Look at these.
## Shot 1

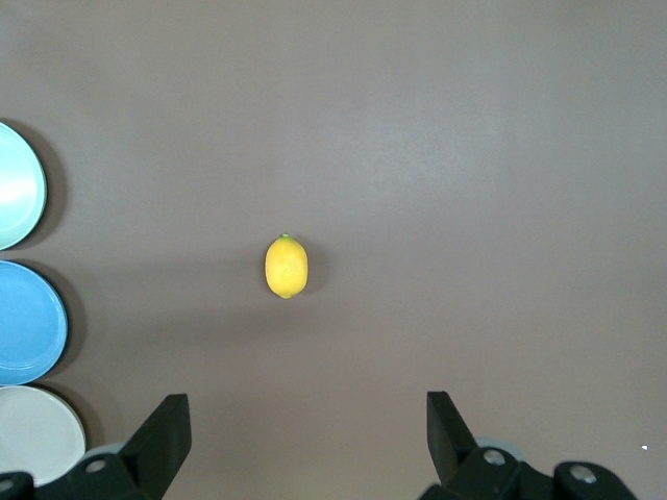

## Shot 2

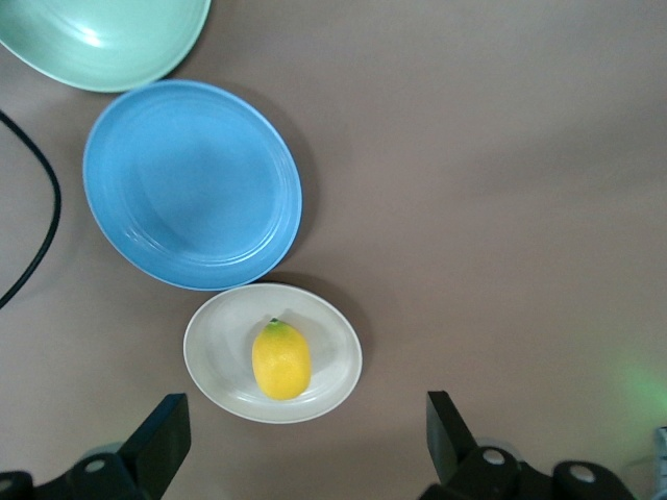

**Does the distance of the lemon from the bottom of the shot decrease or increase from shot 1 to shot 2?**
decrease

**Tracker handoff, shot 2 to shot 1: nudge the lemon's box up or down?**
up

